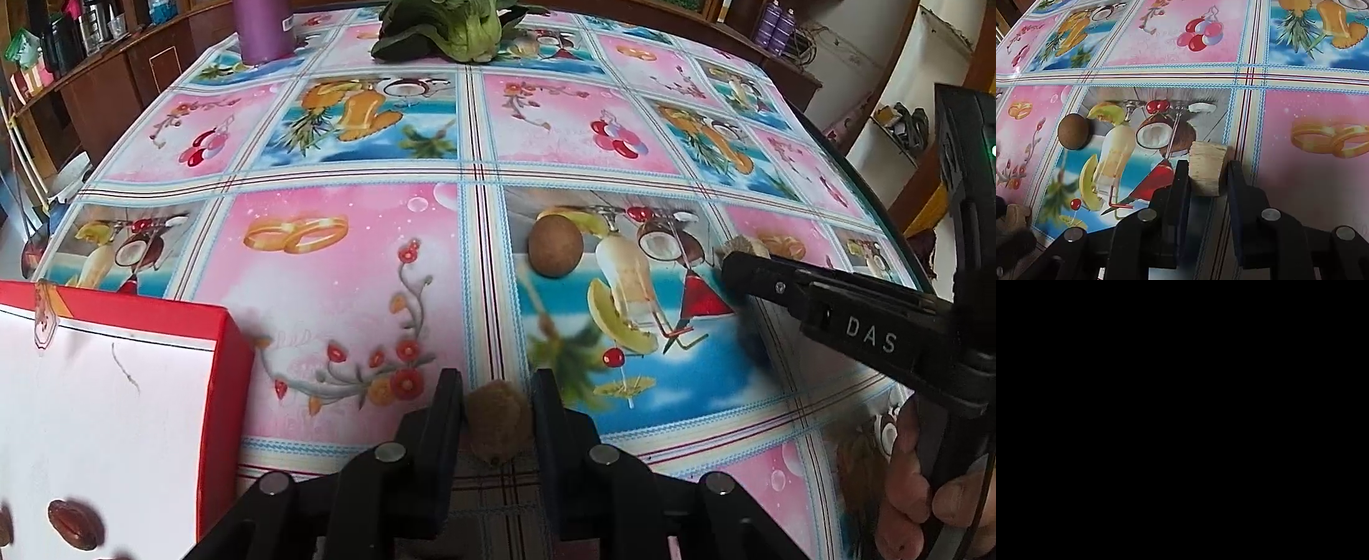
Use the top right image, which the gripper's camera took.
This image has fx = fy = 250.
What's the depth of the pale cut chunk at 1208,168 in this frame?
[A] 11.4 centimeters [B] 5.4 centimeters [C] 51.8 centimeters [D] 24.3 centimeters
A

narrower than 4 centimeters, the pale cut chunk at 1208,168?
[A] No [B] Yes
B

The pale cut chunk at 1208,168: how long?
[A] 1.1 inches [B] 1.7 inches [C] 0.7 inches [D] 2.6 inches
A

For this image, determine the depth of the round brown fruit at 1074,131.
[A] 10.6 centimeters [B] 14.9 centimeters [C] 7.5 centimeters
B

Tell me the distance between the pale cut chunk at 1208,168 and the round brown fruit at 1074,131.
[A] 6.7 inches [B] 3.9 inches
B

